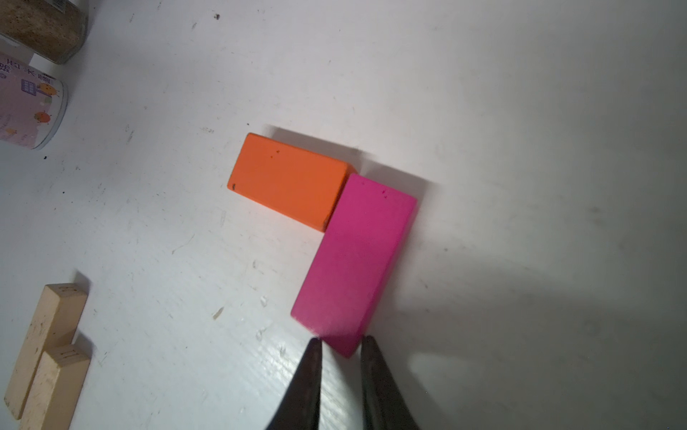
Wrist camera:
> If I'm looking through this camera, how far away is the orange block located at x=288, y=178? In millimeters, please. Roughly is fine. Tell me briefly.
Approximately 108 mm.
> Work out how far the magenta block located at x=352, y=264 is from the camera's viewpoint. In millimeters, please. Roughly is fine. Tell me briefly.
About 92 mm from the camera.
> Quick check: how far is the spot at x=152, y=334 from the orange block located at x=288, y=178? In millimeters, please. Roughly is fine. Tell me briefly.
Looks like 122 mm.
> Please tell me the depth of the spot at x=450, y=167 as seen from the camera. In millimeters, please. Roughly is fine. Tell me briefly.
The camera is 98 mm from the spot at x=450, y=167.
> Tell me which of the spot at x=146, y=317 and the spot at x=586, y=370 is more distant from the lens. Tell me briefly.
The spot at x=146, y=317 is further.
> is the spot at x=163, y=334 nearer to camera compared to the spot at x=405, y=177
Nope
> How far is the spot at x=152, y=334 from me, looking through this camera? In millimeters, please. Roughly is fine. Tell me briefly.
Its depth is about 140 mm.
> I want to know how far the spot at x=104, y=208 is from the camera. In millimeters, please. Roughly is fine. Tell me briefly.
Roughly 181 mm from the viewpoint.
